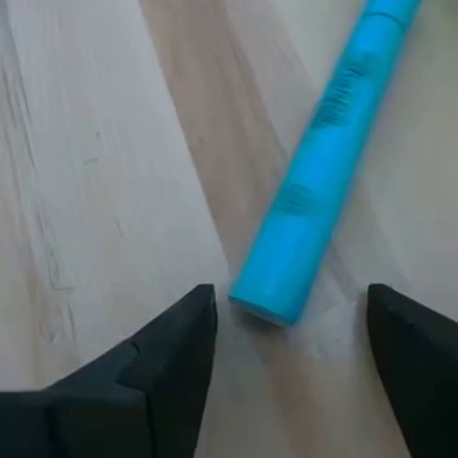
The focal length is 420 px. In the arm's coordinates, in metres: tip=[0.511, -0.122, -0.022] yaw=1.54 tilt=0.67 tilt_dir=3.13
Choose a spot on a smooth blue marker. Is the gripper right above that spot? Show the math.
Smooth blue marker: at (326, 161)
Where the gripper would land: (290, 298)
Offset right in the image ~ 0.008 m
Offset up in the image ~ 0.028 m
Image right, in the arm's axes = (cos(yaw), sin(yaw)) = (cos(1.54), sin(1.54)) = (0.031, 1.000)
Image up, in the arm's axes = (-sin(yaw), cos(yaw)) = (-1.000, 0.031)
Move = offset right * image right + offset up * image up = 0.008 * (0.031, 1.000) + 0.028 * (-1.000, 0.031) = (-0.028, 0.009) m
New position = tip + move = (0.511, -0.122) + (-0.028, 0.009) = (0.483, -0.113) m
Distance to move = sqrt((-0.028)**2 + 0.009**2) = 0.029 m
Lined up (within 0.02 m)? 0.029 >= 0.02, so no
